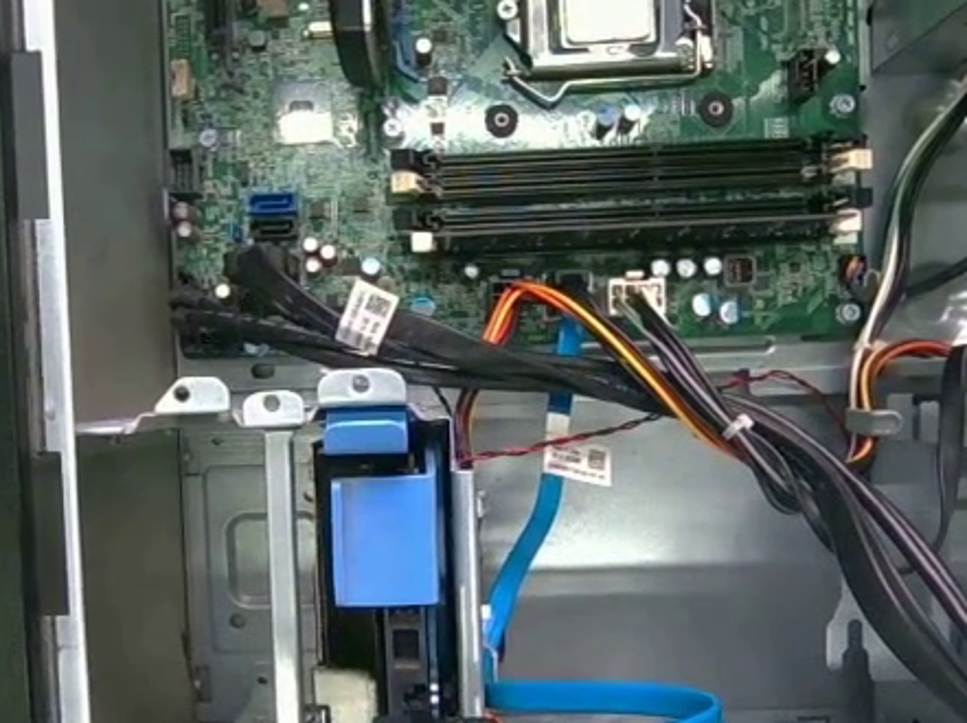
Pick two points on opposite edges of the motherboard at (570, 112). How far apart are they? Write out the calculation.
Actual size ≈ 24.3 cm
Edges: (172, 112), (858, 112)
Size in the image = 858 - 172 = 686 px
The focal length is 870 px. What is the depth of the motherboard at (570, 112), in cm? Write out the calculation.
Distance = focal length * actual size / size in the image = 870 * 24.3 / 686 = 30.8 cm
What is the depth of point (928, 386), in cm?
25.7
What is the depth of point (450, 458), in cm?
18.6
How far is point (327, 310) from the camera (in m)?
0.25
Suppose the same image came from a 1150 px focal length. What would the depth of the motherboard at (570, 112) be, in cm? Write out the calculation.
Distance = focal length * actual size / size in the image = 1150 * 24.3 / 686 = 40.7 cm
